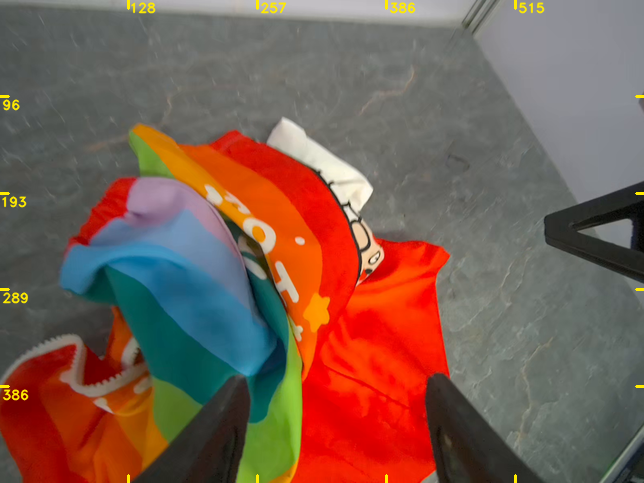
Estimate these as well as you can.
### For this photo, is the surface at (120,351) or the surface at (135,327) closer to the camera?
The surface at (135,327).

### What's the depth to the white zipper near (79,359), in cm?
About 19.3 centimetres.

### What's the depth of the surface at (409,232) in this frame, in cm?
About 35.4 centimetres.

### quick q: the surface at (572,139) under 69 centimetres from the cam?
Yes.

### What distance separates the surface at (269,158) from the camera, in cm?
About 26.2 centimetres.

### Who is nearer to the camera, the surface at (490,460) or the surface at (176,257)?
The surface at (490,460).

